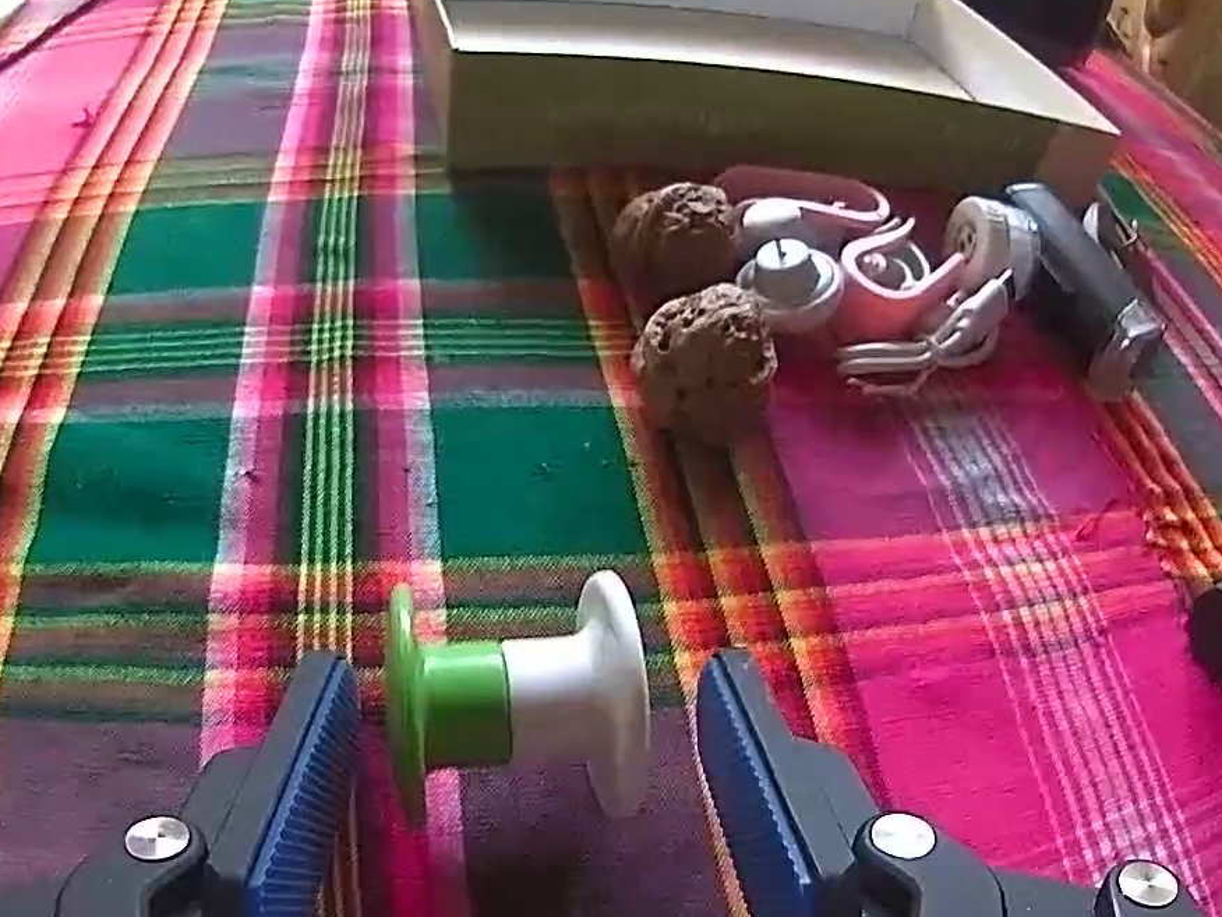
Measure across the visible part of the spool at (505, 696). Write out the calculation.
True size ≈ 3.1 cm
Edges: (387, 701), (646, 692)
Apparent size = √((646 − 387)² + (701 − 692)²) = 259 px
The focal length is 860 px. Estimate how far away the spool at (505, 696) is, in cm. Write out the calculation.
Depth = focal length × true size / apparent size = 860 × 3.1 / 259 = 10.3 cm
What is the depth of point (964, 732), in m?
0.129
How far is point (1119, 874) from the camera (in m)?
0.063
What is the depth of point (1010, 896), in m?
0.068
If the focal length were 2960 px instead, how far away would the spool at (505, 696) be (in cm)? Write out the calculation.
Depth = focal length × true size / apparent size = 2960 × 3.1 / 259 = 35.4 cm
